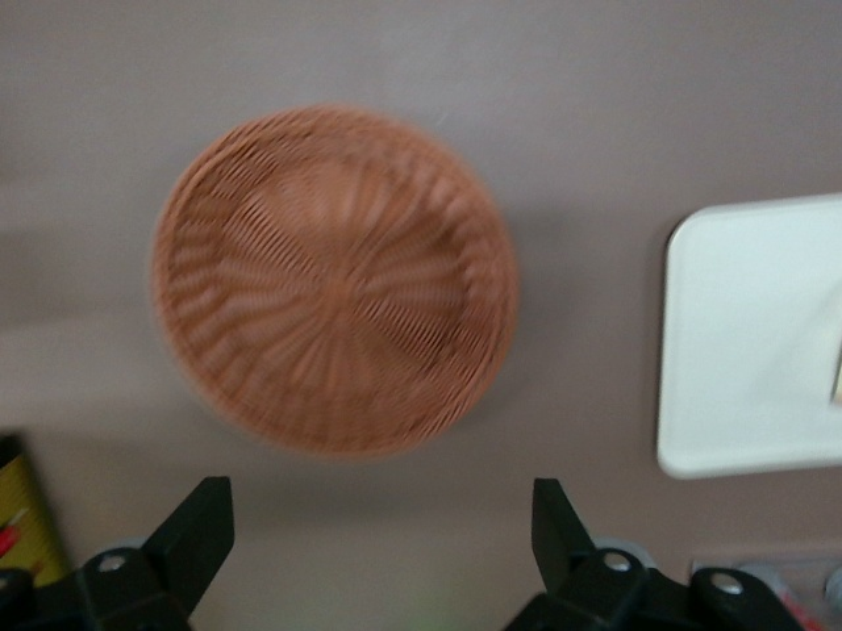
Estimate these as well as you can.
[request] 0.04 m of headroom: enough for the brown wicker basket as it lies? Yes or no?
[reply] No.
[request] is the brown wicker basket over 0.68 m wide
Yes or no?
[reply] No.
